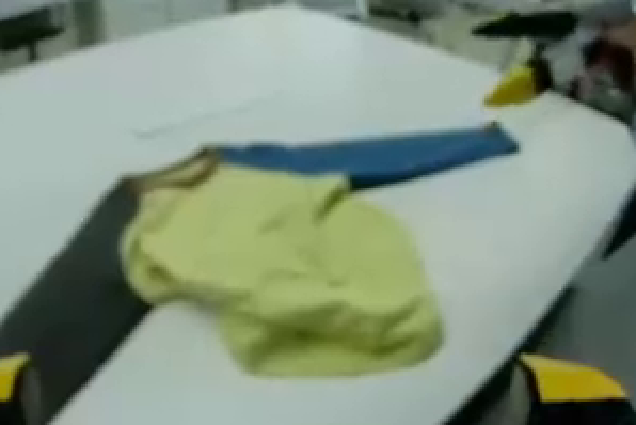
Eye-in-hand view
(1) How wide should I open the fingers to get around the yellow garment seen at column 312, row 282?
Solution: 28.6 cm
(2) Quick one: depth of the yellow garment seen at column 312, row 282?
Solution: 40.6 cm
